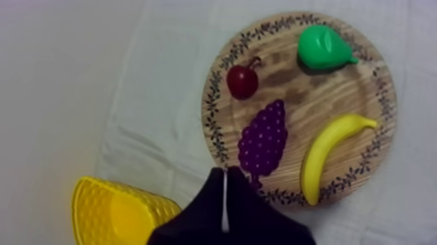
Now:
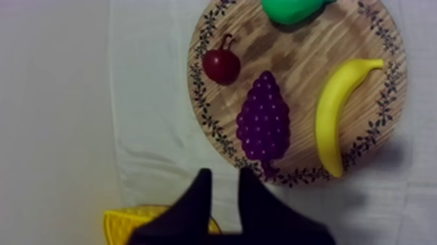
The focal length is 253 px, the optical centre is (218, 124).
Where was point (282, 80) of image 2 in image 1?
[290, 111]
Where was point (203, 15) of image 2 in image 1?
[241, 33]
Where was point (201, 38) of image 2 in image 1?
[231, 51]
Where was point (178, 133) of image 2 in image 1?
[177, 126]
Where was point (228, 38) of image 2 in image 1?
[256, 61]
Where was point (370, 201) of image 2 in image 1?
[330, 234]
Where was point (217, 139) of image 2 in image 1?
[214, 142]
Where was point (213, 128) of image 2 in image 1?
[214, 132]
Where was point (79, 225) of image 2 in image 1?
[47, 181]
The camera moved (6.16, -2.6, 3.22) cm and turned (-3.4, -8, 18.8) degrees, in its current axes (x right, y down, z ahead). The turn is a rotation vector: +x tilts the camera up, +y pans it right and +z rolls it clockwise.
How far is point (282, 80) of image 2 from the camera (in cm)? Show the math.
In image 1: (290, 111)
Lens distortion: small
Corrected for the turn = (290, 111) rotated by (3.4, 8, -18.8) degrees = (319, 65)
Shift in x = 319 - 282 = 37 px
Pixels from centre = 319 - 218 = 101 px
Depth = (focal length * move right - pixels from centre * move ahead) / shift = (253 * 6.16 - 101 * 3.22) / 37 = (1558.48 - 325.22) / 37 = 1233.26 / 37 = 33.3 cm
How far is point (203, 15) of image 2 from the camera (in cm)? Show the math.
In image 1: (241, 33)
Lens distortion: too large to triangulate
Depth by eye: about 37.9 cm
